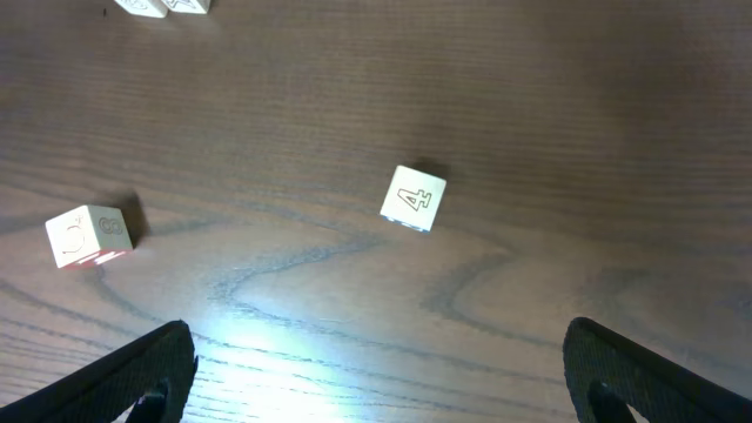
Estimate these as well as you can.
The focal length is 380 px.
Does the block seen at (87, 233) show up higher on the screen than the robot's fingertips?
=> Yes
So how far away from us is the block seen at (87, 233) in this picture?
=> About 230 mm
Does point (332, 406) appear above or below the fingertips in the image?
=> Below
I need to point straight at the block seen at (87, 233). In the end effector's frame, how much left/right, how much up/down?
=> Left: 175 mm; down: 37 mm
